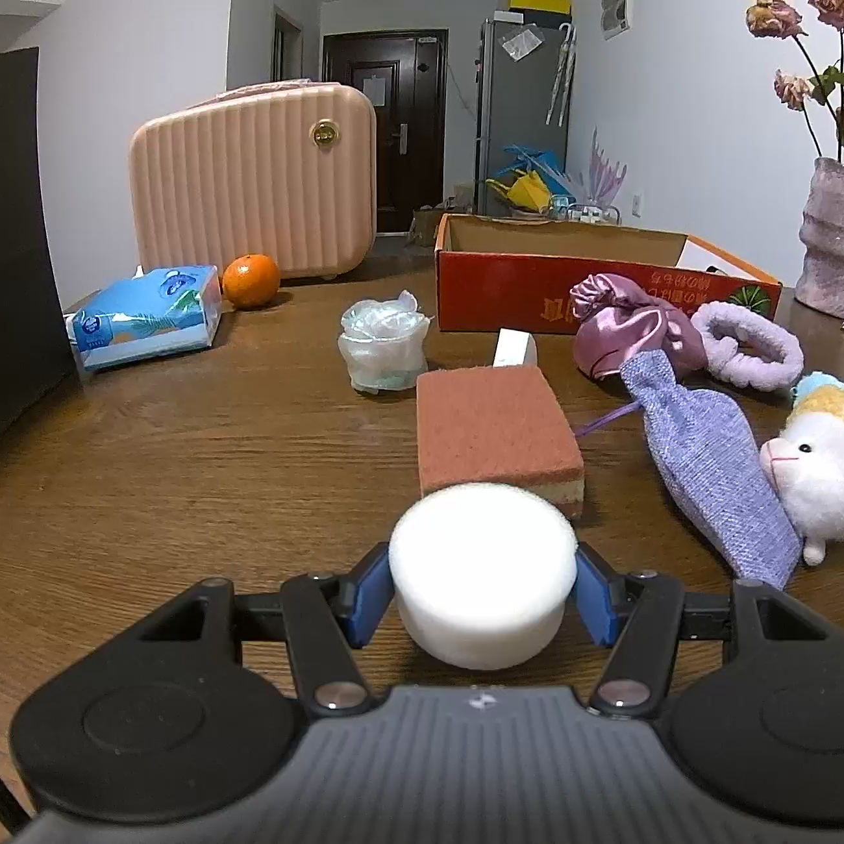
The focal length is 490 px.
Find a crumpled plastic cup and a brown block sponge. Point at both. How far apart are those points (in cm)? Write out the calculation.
Crumpled plastic cup: pixel (384, 348), depth ~ 28.6 cm
Brown block sponge: pixel (494, 429), depth ~ 22.1 cm
Gap in the image plane ~ 8.2 cm
Depth gap = 28.6 - 22.1 = 6.5 cm
Total distance = sqrt(gap in the image plane**2 + depth gap**2) = sqrt(8.2**2 + 6.5**2) = 10.5 cm
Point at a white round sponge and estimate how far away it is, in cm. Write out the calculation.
Location: (481, 572)
Opposite edges: (392, 577), (576, 577)
Size in pixels = 576 - 392 = 184 px
Real size ~ 5.0 cm
Distance = focal length * real size / size in pixels = 490 * 5.0 / 184 = 13.3 cm
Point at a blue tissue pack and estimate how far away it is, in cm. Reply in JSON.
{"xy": [147, 319], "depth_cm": 33.1}
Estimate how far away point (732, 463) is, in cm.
19.8
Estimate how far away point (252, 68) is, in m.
2.093
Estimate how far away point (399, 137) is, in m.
3.962
